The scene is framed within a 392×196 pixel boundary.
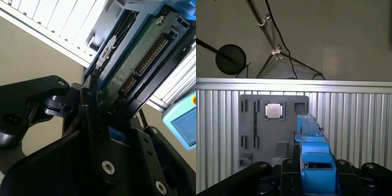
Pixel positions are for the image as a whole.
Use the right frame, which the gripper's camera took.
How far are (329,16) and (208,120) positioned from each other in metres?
1.218

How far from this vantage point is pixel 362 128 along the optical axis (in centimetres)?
49.2

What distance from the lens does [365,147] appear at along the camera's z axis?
1.619 feet

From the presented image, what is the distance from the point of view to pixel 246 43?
4.282ft

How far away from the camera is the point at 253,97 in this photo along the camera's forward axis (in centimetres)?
47.9

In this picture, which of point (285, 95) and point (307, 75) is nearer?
point (285, 95)

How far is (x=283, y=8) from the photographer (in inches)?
50.56

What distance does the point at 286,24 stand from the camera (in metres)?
1.294

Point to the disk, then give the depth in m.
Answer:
(310,139), 0.114 m

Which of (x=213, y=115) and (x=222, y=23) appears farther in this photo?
(x=222, y=23)

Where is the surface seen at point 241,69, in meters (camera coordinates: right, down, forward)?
(-0.420, -0.226, 1.298)

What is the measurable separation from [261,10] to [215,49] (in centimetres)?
53.8

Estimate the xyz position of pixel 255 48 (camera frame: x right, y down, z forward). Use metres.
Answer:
(-0.314, -0.401, 1.307)

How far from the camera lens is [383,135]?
0.492 metres

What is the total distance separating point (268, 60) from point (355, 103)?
665 millimetres

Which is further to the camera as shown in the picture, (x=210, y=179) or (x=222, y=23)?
(x=222, y=23)

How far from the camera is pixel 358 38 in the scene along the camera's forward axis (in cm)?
130.4

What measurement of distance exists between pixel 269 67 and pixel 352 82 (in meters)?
0.910
